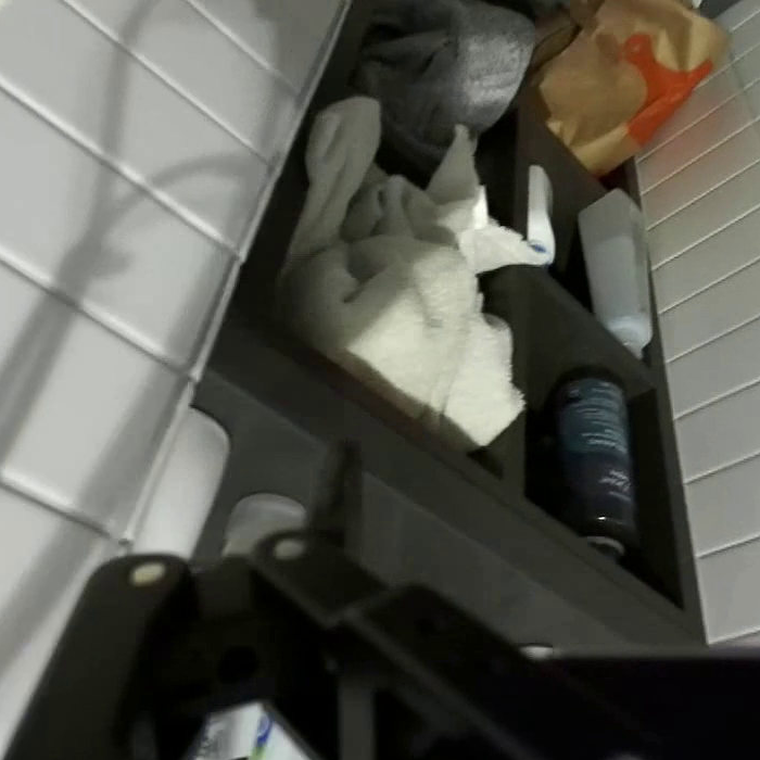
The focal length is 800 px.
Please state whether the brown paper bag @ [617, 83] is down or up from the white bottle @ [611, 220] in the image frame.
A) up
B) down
A) up
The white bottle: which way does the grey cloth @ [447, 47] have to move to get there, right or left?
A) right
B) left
A) right
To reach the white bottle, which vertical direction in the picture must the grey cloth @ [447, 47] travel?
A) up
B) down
B) down
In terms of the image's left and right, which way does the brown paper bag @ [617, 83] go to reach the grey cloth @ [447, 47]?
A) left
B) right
A) left
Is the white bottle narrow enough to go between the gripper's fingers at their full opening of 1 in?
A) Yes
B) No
B) No
